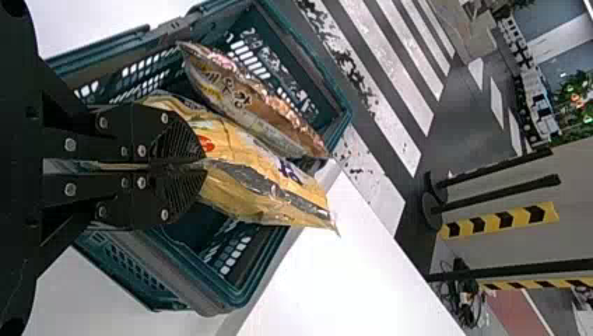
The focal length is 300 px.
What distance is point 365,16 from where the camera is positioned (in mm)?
3060

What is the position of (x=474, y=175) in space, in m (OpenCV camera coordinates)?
(1.495, 0.076, 2.531)

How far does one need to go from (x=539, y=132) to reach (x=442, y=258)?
7.193 m

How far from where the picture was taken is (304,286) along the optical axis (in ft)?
1.505

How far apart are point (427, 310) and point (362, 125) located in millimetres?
1748

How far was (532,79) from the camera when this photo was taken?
993.9cm

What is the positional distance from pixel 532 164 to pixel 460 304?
131.4 centimetres

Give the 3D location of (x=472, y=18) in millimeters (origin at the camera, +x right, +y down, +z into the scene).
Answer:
(4300, -3626, 7369)

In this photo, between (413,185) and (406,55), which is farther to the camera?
(406,55)

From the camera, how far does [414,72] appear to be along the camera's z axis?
3.500 m

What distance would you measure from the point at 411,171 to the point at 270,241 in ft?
8.243

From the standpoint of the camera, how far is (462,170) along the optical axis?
348.3 centimetres

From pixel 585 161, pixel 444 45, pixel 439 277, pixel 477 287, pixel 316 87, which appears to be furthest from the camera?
pixel 444 45

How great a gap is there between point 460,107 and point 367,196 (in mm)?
3255

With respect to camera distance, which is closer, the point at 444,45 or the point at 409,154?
the point at 409,154

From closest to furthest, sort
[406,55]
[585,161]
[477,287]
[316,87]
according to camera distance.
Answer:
[316,87]
[585,161]
[477,287]
[406,55]

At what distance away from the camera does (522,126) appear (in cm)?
772.0

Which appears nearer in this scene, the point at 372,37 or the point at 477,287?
the point at 477,287

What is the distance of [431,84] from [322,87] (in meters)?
3.873

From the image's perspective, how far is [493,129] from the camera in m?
5.379

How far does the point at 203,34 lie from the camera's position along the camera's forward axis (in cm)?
34.8

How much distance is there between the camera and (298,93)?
0.430m

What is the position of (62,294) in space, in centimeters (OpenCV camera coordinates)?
(-22.2, 12.1, 28.4)
